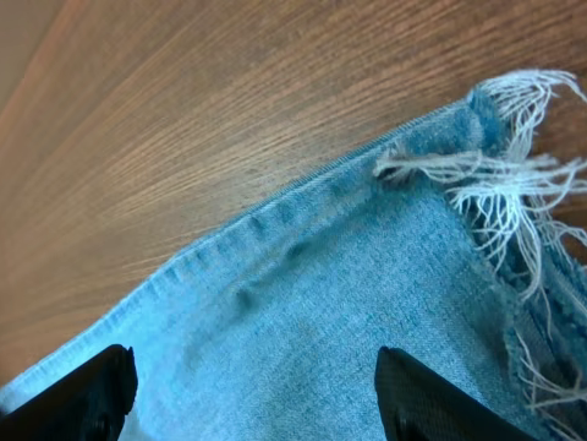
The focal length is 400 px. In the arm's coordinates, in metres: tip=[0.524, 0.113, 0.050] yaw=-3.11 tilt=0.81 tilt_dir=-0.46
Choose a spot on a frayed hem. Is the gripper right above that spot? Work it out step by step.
Frayed hem: at (515, 172)
Going straight down, the gripper lands at: (371, 310)
Offset right in the image ~ 0.041 m
Offset up in the image ~ 0.046 m
Image right, in the arm's axes = (cos(yaw), sin(yaw)) = (cos(-3.11), sin(-3.11)) = (-1.000, -0.032)
Image up, in the arm's axes = (-sin(yaw), cos(yaw)) = (0.032, -1.000)
Move = offset right * image right + offset up * image up = 0.041 * (-1.000, -0.032) + 0.046 * (0.032, -1.000) = (-0.040, -0.047) m
New position = tip + move = (0.524, 0.113) + (-0.040, -0.047) = (0.484, 0.066) m
Distance to move = sqrt((-0.040)**2 + (-0.047)**2) = 0.062 m
Lined up (within 0.02 m)? 0.062 >= 0.02, so no
